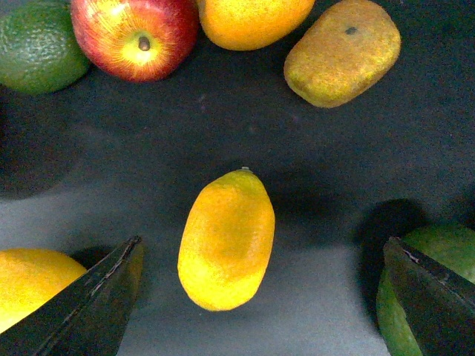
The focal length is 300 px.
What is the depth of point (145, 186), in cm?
21.6
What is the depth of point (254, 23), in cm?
17.9
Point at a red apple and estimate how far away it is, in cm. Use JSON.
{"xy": [135, 37], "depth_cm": 17.8}
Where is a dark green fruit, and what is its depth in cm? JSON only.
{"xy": [41, 44], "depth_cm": 19.9}
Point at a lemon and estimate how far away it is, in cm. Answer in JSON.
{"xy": [227, 238], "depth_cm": 15.6}
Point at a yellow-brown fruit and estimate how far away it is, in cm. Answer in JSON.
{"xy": [341, 51], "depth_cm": 17.4}
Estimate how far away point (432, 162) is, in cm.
19.3
